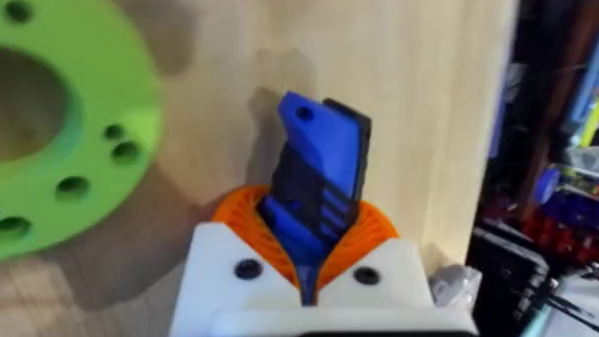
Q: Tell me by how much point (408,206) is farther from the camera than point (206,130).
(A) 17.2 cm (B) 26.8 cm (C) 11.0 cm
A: A
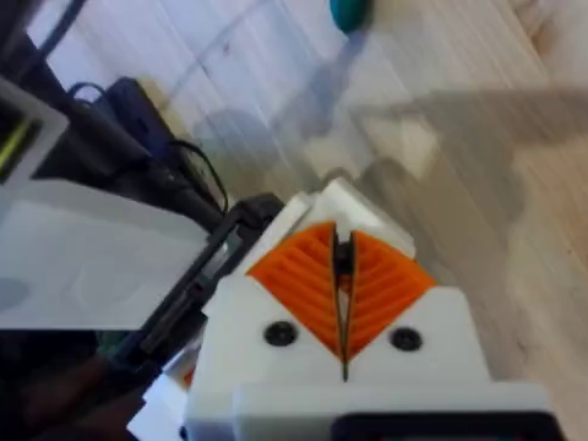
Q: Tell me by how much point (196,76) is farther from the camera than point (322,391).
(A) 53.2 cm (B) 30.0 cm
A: B
